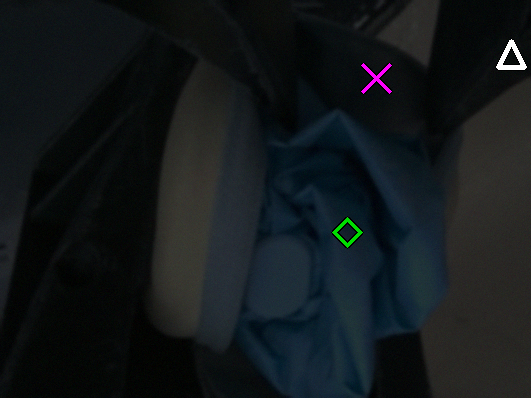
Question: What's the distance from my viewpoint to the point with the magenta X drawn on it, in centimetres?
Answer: 14.6 centimetres

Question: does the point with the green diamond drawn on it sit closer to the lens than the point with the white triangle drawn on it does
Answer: no

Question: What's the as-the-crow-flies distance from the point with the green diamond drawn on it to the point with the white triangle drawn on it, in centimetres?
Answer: 4.5 centimetres

